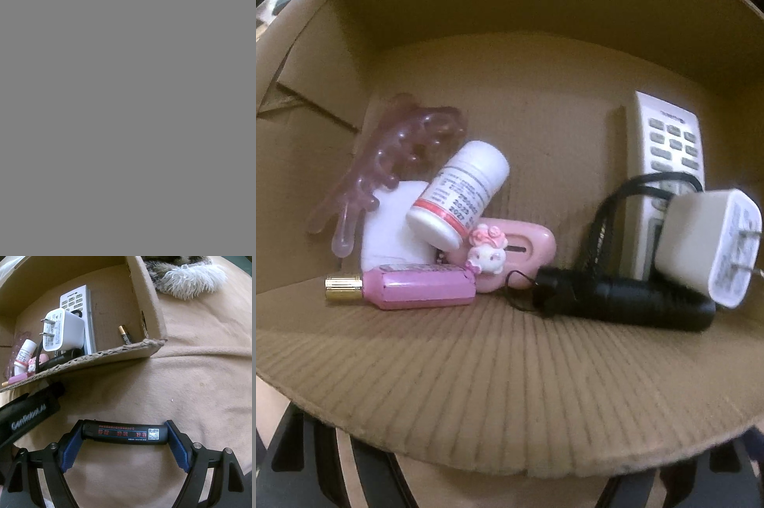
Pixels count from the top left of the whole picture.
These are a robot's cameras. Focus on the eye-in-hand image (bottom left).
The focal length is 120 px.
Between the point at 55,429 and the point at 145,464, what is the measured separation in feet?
0.406

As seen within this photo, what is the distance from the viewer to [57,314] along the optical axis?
8.9 cm

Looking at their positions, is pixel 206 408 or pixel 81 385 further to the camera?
pixel 81 385

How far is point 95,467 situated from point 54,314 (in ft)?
0.572

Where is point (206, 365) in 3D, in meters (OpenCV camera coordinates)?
(0.093, -0.020, 0.115)

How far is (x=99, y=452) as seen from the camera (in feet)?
0.383

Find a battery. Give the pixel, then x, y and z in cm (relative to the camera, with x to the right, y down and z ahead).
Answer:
(126, 335), at (0.0, -5.1, 12.6)

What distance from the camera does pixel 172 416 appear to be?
0.112 meters

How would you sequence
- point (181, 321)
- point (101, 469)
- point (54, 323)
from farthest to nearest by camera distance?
point (181, 321) → point (101, 469) → point (54, 323)

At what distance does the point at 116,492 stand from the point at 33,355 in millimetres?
249

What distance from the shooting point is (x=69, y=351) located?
0.385 feet

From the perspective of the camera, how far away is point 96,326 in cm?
14.2

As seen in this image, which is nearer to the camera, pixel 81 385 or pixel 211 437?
pixel 211 437

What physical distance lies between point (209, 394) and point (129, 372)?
0.094 metres

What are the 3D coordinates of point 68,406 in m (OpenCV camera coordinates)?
(-0.073, 0.030, 0.136)

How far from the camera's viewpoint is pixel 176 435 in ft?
0.263

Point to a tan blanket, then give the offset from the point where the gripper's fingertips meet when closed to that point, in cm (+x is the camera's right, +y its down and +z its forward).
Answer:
[213,382], offset (9.9, -4.7, -1.7)

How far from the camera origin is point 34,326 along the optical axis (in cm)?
15.9

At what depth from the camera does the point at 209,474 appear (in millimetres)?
83
